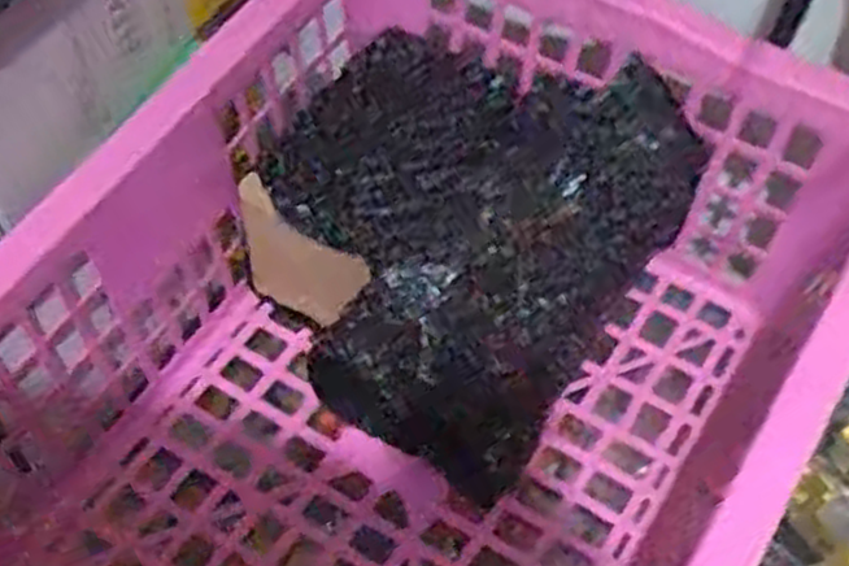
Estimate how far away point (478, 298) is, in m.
0.470
